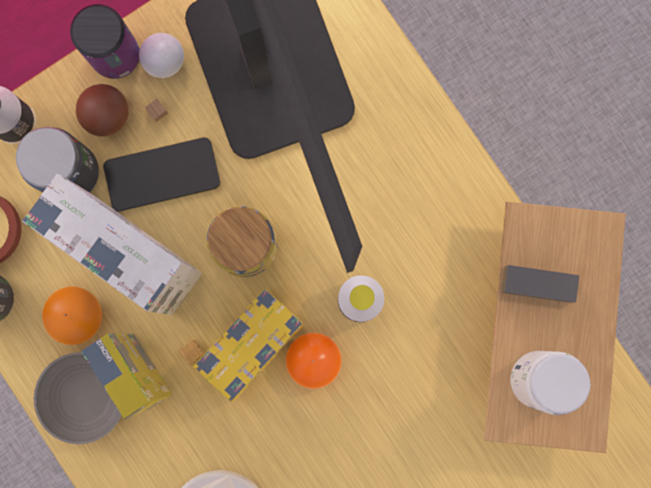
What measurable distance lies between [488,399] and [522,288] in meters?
0.138

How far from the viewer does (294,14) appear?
4.978 feet

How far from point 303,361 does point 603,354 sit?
0.357 m

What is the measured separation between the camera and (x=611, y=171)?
2300 millimetres

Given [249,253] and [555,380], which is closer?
[555,380]

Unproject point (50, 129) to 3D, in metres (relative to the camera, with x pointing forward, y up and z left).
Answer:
(1.387, 0.135, 0.325)

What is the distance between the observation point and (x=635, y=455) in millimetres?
1480

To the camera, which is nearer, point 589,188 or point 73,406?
point 73,406

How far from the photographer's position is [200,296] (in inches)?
58.96

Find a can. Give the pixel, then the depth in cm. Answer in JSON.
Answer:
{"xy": [105, 41], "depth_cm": 140.1}

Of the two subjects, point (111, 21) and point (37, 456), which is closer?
point (111, 21)

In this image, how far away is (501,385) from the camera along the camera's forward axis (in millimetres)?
1375

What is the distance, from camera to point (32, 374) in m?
1.490

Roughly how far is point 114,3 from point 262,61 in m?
0.899

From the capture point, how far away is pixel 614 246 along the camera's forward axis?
4.553 ft

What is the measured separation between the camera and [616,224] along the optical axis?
1.390 metres

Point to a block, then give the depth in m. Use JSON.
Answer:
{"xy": [191, 352], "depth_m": 1.475}

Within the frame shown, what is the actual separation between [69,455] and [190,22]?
0.575 m

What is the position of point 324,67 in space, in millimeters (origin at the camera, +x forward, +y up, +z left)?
(1511, 228, 2)
